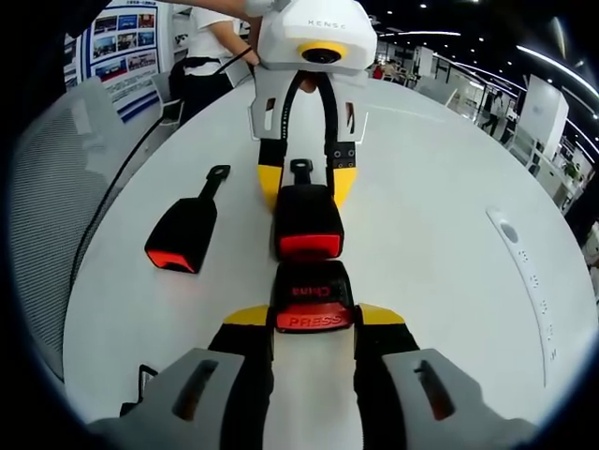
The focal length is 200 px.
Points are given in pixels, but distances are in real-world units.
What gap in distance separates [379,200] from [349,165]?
6.9 centimetres

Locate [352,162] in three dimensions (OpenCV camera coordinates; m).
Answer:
(0.039, -0.050, 0.159)

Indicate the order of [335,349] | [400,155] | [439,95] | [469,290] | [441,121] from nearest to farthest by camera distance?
[335,349] < [469,290] < [400,155] < [441,121] < [439,95]

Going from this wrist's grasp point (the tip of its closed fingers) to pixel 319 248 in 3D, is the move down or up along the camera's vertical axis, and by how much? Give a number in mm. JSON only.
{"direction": "up", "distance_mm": 43}

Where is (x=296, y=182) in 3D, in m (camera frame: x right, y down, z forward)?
(-0.010, -0.043, 0.211)

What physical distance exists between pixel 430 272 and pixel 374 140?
253 mm

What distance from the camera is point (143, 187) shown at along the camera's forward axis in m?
0.228

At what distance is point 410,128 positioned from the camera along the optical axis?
15.00 inches

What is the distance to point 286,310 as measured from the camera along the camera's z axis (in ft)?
0.340

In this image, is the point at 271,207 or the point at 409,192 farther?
the point at 409,192

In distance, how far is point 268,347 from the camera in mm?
71

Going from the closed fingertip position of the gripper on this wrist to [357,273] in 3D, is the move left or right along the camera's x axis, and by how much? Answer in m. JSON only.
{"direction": "right", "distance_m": 0.036}

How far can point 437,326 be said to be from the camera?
0.112 meters

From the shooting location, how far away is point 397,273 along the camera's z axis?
147 mm

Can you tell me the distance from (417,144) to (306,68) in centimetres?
30.4

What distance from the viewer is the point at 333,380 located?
3.72 inches

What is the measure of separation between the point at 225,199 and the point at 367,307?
178mm

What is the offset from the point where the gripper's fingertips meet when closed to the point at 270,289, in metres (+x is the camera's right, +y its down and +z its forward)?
(-0.029, -0.013, 0.013)

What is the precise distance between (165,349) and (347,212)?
0.666 ft

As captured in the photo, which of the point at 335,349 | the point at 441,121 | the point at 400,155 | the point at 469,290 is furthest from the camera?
the point at 441,121

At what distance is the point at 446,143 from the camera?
351 millimetres

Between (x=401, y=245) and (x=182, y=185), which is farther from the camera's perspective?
(x=182, y=185)

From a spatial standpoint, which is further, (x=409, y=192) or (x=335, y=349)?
(x=409, y=192)

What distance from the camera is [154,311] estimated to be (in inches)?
4.51

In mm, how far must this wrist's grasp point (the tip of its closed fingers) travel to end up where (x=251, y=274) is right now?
55

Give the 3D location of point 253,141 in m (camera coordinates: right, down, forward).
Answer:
(-0.088, -0.136, 0.306)

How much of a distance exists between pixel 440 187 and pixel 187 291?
0.318 metres
